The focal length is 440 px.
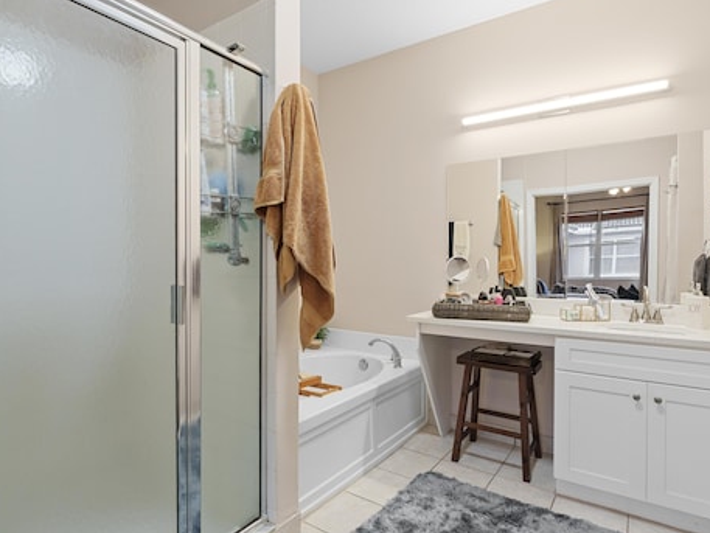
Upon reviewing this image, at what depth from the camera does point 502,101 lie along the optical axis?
2.77 meters

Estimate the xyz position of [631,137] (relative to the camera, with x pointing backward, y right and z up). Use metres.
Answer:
(-2.41, 1.52, 0.71)

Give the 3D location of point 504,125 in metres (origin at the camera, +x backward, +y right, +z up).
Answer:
(-2.78, 0.94, 0.89)

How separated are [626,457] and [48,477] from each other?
2.17 m

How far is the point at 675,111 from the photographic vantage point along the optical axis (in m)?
2.30

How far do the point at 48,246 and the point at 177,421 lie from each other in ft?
2.16

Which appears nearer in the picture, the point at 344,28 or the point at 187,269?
the point at 187,269

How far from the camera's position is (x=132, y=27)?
131 cm

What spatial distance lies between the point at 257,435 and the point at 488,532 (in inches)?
41.1

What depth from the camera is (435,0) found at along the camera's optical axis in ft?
8.46

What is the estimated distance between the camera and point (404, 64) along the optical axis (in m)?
3.14

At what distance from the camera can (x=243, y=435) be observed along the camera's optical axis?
1641mm

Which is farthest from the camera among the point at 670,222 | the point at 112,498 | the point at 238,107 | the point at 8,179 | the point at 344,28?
the point at 344,28

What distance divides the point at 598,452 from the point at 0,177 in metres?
2.43

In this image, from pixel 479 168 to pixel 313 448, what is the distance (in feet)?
6.46

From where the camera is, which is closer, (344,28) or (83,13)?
(83,13)

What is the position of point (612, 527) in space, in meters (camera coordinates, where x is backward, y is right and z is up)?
(-1.87, 1.11, -1.12)

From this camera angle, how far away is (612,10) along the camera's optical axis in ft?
8.00

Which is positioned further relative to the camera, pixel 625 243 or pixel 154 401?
pixel 625 243

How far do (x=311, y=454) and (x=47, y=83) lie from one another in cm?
171

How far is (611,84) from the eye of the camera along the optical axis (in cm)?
245

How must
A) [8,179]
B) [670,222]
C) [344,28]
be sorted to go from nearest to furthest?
[8,179], [670,222], [344,28]

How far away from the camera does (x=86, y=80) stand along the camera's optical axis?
3.96 feet
